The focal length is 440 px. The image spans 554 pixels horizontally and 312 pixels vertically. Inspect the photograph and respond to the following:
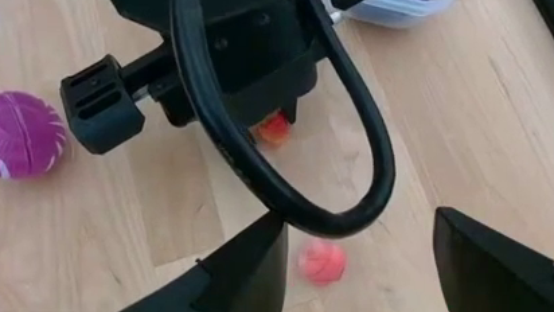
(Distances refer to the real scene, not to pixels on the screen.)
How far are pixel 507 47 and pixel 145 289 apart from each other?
32.3 centimetres

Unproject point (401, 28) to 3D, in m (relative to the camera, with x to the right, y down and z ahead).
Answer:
(0.098, -0.100, 0.332)

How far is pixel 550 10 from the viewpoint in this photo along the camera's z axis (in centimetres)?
33.5

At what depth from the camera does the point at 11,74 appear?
32.2cm

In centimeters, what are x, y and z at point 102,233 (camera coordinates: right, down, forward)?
(-11.0, 4.9, 28.9)

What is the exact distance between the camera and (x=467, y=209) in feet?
0.968

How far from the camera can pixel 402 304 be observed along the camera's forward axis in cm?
27.6

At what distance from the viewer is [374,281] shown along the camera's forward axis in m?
0.280

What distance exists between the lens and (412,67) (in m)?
0.328

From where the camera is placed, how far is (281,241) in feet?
0.299

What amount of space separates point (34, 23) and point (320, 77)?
0.704ft

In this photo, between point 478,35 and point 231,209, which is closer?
point 231,209

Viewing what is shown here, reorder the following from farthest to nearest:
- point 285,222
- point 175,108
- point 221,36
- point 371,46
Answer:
point 371,46, point 175,108, point 221,36, point 285,222

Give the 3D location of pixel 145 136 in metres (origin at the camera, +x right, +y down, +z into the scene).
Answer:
(-0.089, -0.013, 0.309)

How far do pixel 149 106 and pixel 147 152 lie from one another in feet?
0.111

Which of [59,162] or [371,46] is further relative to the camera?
[371,46]

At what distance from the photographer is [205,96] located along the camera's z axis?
0.094 meters

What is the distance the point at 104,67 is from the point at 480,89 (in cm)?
26.3

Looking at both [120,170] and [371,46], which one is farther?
[371,46]

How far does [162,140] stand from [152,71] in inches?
3.34

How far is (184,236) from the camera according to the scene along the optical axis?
28.9 centimetres

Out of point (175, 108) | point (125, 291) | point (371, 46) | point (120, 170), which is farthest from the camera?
point (371, 46)

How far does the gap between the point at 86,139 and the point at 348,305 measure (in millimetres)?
181
